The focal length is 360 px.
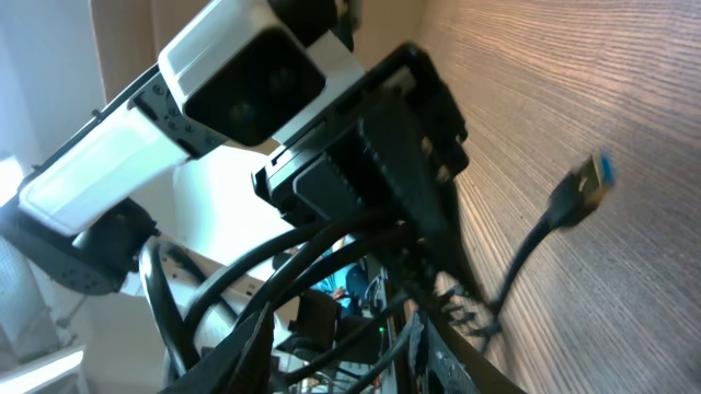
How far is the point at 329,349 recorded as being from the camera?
17.47 inches

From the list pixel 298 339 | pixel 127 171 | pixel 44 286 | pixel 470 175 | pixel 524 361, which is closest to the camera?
pixel 524 361

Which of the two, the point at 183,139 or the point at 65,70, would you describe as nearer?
the point at 183,139

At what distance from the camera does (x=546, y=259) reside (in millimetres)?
238

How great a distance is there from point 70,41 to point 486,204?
2.578 m

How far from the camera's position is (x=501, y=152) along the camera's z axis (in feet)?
1.053

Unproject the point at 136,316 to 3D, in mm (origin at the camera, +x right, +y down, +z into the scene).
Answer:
(-1682, 966, 2812)

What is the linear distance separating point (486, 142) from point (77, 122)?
2.664m

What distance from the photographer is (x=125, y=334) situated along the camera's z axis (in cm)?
289.8

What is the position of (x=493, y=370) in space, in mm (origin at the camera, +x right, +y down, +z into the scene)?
(26, 31, 63)

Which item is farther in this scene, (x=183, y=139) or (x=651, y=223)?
(x=183, y=139)

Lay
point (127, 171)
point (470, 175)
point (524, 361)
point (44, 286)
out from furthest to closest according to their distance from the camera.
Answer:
point (44, 286) → point (470, 175) → point (127, 171) → point (524, 361)

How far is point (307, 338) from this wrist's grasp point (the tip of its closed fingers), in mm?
370

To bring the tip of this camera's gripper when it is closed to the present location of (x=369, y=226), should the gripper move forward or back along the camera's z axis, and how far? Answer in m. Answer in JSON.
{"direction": "forward", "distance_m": 0.041}

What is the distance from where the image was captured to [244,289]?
0.414 m

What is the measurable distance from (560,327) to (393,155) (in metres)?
0.167

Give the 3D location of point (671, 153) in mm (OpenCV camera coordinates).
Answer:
(153, -20, 165)

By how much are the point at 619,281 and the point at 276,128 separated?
187mm

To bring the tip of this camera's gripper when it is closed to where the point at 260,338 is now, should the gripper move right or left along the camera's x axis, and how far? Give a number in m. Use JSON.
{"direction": "left", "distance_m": 0.020}

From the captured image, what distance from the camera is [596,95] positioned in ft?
0.715

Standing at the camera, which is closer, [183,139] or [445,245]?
[445,245]

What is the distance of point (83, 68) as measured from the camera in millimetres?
2092

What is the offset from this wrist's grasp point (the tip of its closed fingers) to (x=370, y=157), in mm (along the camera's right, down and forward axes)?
(10, -51, 51)

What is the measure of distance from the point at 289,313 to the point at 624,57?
15.82 inches

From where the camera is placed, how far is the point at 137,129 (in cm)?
24.8

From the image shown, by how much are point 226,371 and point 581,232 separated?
0.221 metres

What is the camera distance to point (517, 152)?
295 mm
